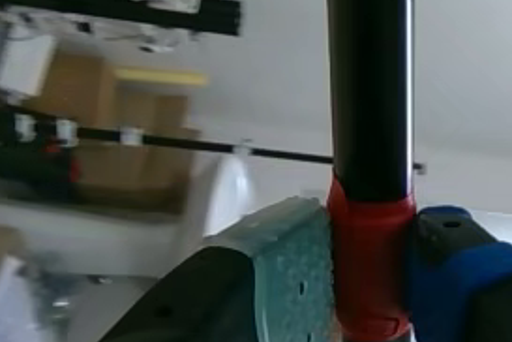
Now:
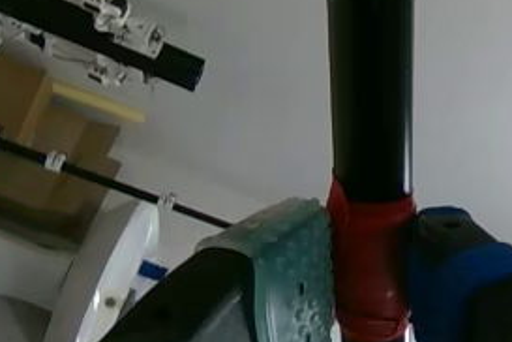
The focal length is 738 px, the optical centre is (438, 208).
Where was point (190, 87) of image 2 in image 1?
[234, 31]
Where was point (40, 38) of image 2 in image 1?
[86, 24]
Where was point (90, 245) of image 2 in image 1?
[190, 212]
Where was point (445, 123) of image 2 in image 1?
[492, 1]
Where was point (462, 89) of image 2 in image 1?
out of view
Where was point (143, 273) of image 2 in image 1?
hidden
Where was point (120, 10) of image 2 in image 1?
out of view
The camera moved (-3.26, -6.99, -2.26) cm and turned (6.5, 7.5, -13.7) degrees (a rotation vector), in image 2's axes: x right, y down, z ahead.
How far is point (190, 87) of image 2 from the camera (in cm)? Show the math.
Match in image 1: (234, 31)
Lens distortion: small
Corrected for the turn = (234, 31) rotated by (-6.5, -7.5, 13.7) degrees = (172, 56)
Parallax in y = 56 - 87 = -31 px
Pixels from centre = 56 - 208 = -152 px
Depth = (focal length × move down - pixels from centre × move ahead) / parallax = (738 × (-6.99) - (-152) × (-2.26)) / (-31) = (-5158.62 - 343.52) / (-31) = -5502.14 / (-31) = 177.5 cm
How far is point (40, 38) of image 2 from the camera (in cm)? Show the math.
Match in image 1: (86, 24)
Lens distortion: too large to triangulate
Depth ≈ 182.1 cm
